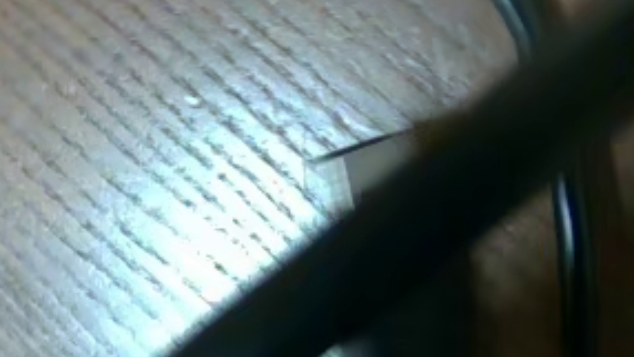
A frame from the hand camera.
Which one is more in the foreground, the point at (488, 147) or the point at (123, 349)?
the point at (488, 147)
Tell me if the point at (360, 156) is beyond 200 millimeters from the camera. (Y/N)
N
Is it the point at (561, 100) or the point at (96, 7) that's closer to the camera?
the point at (561, 100)
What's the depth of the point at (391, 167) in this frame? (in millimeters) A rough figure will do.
101 millimeters
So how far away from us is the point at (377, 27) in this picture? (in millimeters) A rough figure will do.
98 millimeters
